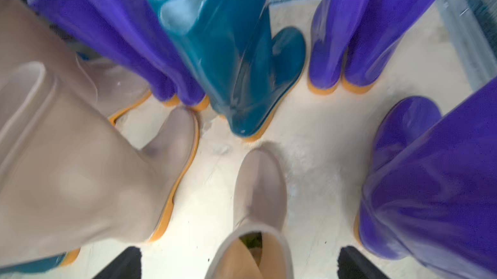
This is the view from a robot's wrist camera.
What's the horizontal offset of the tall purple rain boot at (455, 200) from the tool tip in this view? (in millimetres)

Right: 148 millimetres

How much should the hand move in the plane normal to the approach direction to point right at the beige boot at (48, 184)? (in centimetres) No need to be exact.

Left: 18 centimetres, then down: 4 centimetres

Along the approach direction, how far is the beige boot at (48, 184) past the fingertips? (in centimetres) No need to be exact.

10 centimetres

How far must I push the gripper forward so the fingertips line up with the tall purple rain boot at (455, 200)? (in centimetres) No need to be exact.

5 centimetres

